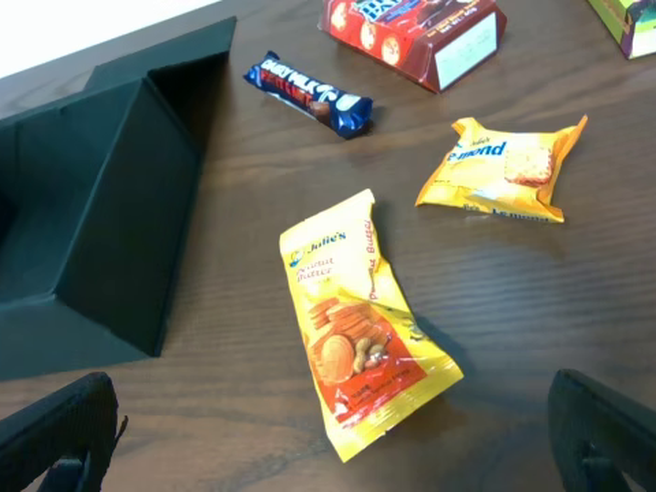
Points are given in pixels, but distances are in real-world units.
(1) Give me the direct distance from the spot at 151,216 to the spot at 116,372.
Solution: 9.8 cm
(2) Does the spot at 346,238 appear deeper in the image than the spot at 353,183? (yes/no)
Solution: No
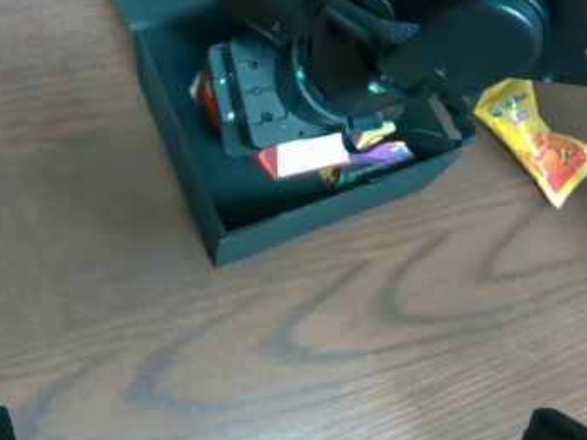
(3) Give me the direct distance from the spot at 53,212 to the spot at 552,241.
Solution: 43.5 cm
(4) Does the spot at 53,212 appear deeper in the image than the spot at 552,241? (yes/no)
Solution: No
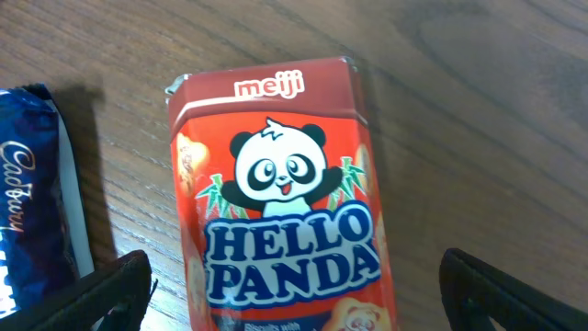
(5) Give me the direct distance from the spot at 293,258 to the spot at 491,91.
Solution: 14.4 cm
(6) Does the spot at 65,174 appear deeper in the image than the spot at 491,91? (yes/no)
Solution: No
